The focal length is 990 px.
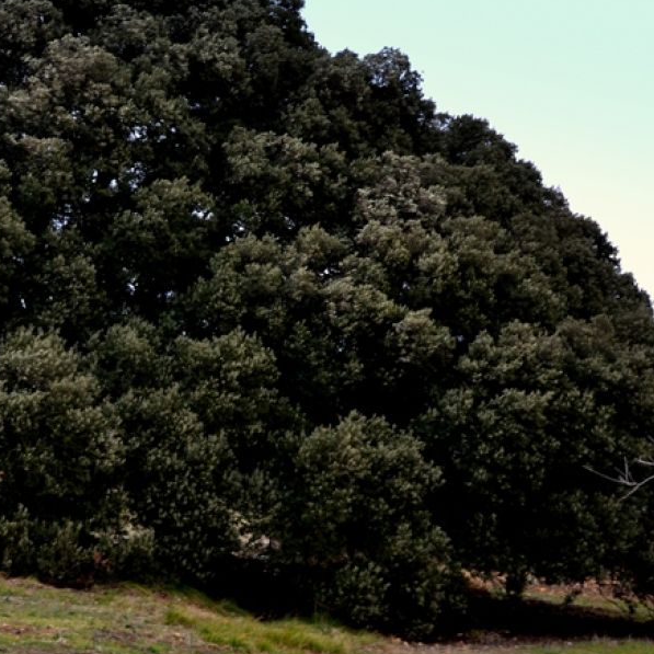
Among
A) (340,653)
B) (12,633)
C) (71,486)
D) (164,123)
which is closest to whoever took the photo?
(12,633)

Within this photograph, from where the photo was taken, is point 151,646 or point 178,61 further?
point 178,61

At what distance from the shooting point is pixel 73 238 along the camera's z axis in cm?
2307

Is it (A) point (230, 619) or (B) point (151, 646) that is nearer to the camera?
(B) point (151, 646)

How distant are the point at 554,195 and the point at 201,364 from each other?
14543 mm

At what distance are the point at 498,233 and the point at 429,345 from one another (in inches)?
199

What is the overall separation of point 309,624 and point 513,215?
1364cm

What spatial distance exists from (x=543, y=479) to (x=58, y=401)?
1092 cm

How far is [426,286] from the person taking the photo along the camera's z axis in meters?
23.6

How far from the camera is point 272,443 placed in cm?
2192

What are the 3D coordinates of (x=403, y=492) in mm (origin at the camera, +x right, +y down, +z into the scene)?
(1603, 3461, 20914)

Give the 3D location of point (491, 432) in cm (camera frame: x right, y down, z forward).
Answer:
(361, 231, 2198)

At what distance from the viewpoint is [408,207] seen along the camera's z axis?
2533cm

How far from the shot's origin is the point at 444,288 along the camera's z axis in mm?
23607

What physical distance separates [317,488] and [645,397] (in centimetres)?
845

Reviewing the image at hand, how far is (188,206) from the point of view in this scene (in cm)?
2385

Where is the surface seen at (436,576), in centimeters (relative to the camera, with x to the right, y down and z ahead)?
(228, 519, 2085)

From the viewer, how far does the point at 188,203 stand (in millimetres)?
23690

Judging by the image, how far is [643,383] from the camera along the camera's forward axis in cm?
2371

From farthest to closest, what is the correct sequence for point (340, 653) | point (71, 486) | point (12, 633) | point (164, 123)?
point (164, 123) → point (71, 486) → point (340, 653) → point (12, 633)

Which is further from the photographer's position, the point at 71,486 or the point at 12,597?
the point at 71,486

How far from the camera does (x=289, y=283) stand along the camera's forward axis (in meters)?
22.8

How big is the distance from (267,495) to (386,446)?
2.74 m
